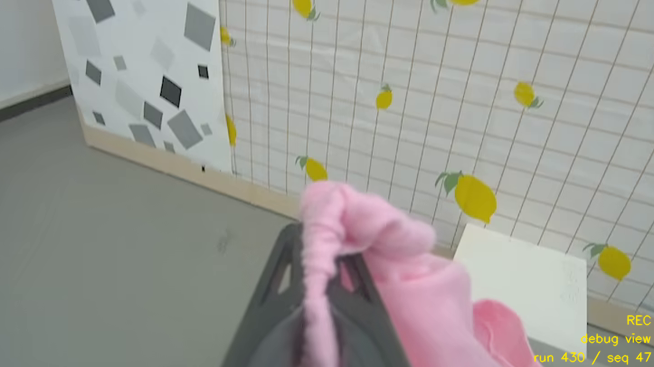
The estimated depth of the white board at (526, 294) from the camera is 731 millimeters.
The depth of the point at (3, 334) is 747 millimeters.
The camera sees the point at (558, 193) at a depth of 779 millimeters.
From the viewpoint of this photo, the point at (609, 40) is 650 millimeters away.
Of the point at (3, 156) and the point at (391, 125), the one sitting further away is the point at (3, 156).
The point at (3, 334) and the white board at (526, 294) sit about 925 millimeters from each other.
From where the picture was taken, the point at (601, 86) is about 680 millimeters away.
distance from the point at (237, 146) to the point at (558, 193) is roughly 671 millimeters
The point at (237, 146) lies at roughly 1040 millimeters from the camera.
